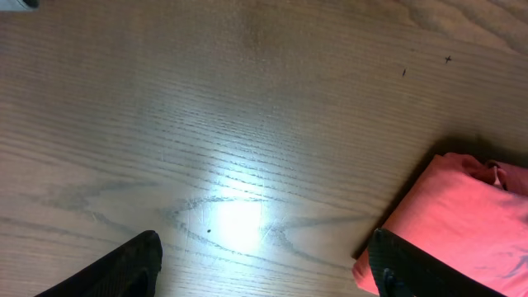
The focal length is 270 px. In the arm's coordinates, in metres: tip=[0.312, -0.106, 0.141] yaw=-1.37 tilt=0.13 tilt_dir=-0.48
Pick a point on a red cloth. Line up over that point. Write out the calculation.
Red cloth: at (459, 217)
Spot straight below the gripper: (251, 126)
Offset right in the picture ≈ 0.196 m
Offset up in the picture ≈ -0.083 m
Picture right, in the arm's axes = (cos(yaw), sin(yaw)) = (cos(-1.37), sin(-1.37)) = (0.199, -0.980)
Picture up, in the arm's axes = (-sin(yaw), cos(yaw)) = (0.980, 0.199)
Move = offset right × picture right + offset up × picture up = 0.196 × (0.199, -0.980) + (-0.083) × (0.980, 0.199) = (-0.042, -0.209) m
New position = tip + move = (0.312, -0.106) + (-0.042, -0.209) = (0.270, -0.315) m
Length of the move = √((-0.042)² + (-0.209)²) = 0.213 m
Lined up before the move (within 0.02 m)? 0.213 ≥ 0.02, so no
